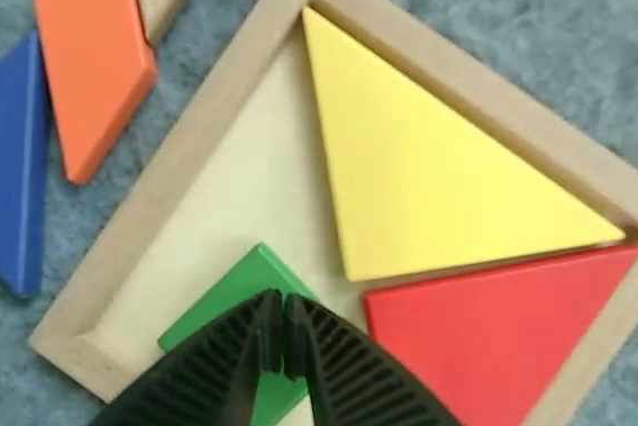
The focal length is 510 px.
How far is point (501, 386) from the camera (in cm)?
12.4
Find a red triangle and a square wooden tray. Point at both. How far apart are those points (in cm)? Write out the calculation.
Red triangle: pixel (503, 334), depth ≈ 12.4 cm
Square wooden tray: pixel (191, 143), depth ≈ 12.6 cm
Difference in the image plane ≈ 9.0 cm
Depth difference = 12.6 - 12.4 = 0.2 cm
Total distance = √(difference in the image plane² + depth difference²) = √(9.0² + 0.2²) = 9.0 cm
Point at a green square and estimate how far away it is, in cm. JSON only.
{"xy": [224, 295], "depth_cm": 12.2}
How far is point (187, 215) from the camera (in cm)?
13.1
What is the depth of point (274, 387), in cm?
12.2
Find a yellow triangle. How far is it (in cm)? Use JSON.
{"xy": [426, 166], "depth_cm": 12.4}
